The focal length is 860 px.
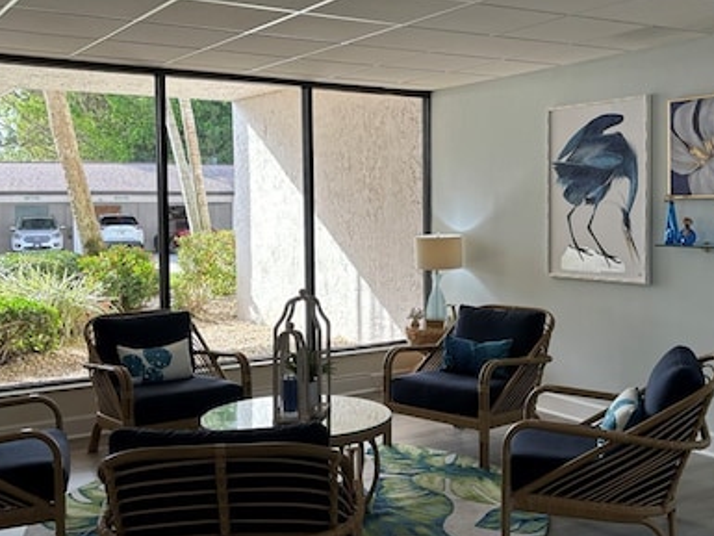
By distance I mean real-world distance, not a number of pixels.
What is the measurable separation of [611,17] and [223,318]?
3823 millimetres

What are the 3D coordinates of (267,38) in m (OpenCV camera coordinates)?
(-0.52, -1.36, 5.08)

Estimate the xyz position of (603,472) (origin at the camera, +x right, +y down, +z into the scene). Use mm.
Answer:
(1005, 830, 3500)

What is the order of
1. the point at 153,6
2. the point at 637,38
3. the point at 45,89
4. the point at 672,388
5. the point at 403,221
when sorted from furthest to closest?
the point at 403,221 > the point at 45,89 > the point at 637,38 > the point at 153,6 > the point at 672,388

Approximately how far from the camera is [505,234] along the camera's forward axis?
669cm

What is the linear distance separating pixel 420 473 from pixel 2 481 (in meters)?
2.27

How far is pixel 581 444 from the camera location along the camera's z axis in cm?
382

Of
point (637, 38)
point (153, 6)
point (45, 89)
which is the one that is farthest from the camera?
point (45, 89)

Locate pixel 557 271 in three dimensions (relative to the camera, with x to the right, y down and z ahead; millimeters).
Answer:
(1457, 26, 6223)

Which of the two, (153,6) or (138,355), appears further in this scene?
(138,355)

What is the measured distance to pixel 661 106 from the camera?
540 cm

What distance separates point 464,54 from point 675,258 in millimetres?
1892

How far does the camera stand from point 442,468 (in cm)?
499

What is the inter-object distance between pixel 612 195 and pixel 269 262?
294 cm

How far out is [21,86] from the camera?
5938 mm

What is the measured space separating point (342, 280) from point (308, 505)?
5085mm

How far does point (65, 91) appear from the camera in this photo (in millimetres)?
6125

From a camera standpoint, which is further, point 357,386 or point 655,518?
point 357,386

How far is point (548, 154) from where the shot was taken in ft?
20.5

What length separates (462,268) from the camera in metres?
7.14

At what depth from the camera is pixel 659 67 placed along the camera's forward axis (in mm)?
5389

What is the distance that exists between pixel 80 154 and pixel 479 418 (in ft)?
11.3

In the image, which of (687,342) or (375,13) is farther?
(687,342)
